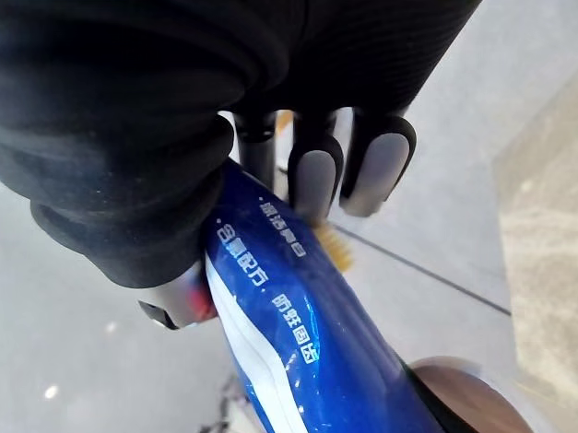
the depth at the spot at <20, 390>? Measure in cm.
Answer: approx. 82.4cm
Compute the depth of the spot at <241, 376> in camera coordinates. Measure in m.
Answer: approx. 0.084m
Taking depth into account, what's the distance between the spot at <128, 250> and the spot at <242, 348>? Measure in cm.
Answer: approx. 4.3cm
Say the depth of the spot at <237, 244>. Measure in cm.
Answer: approx. 8.2cm
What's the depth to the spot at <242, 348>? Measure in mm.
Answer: approx. 82mm
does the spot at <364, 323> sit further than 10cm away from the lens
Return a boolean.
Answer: false
